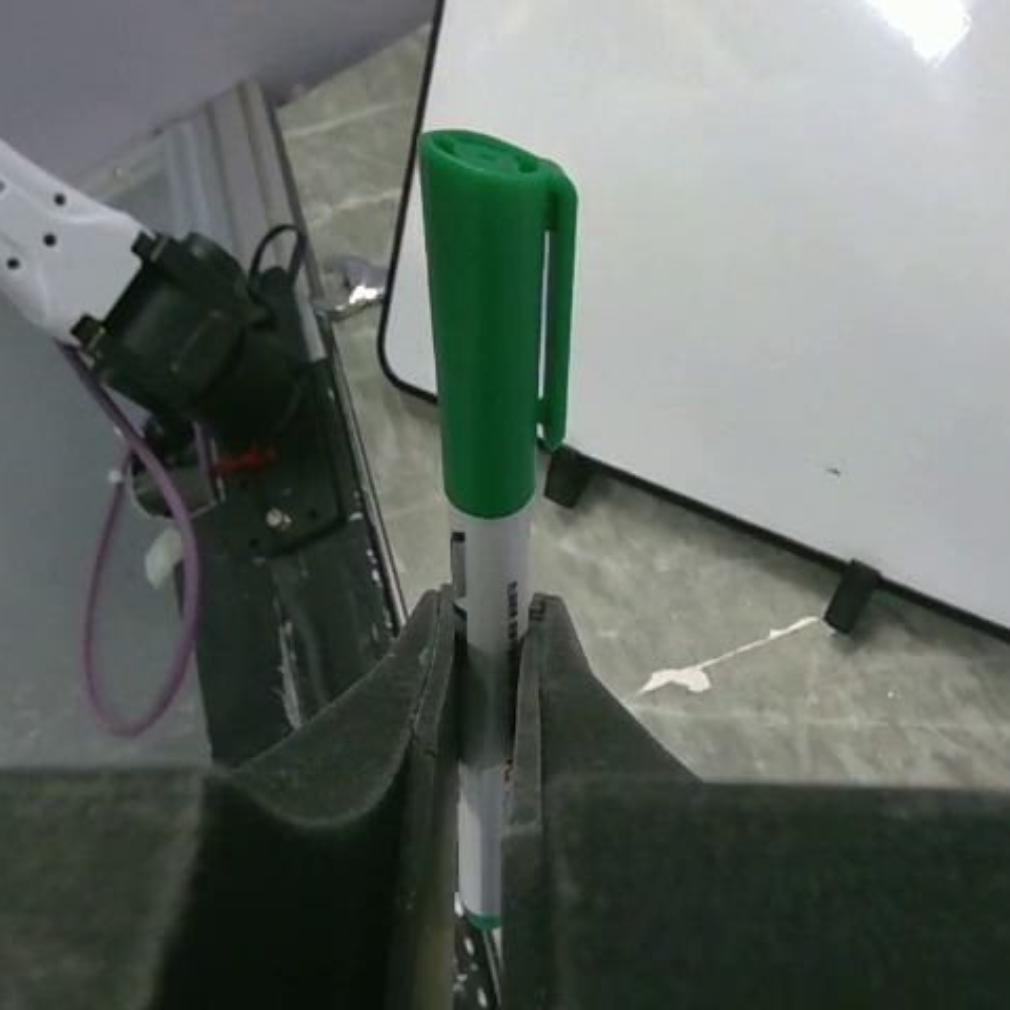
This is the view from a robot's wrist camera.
The green cap located at (x=501, y=200) narrower than 36 millimeters?

Yes

To place the whiteboard located at (x=992, y=293) at the green cap located at (x=501, y=200), which direction across the image would it travel, left or right?

Left

If a person carried the whiteboard located at (x=992, y=293) to the green cap located at (x=501, y=200), would they be moving it farther from the camera or closer to the camera?

Closer

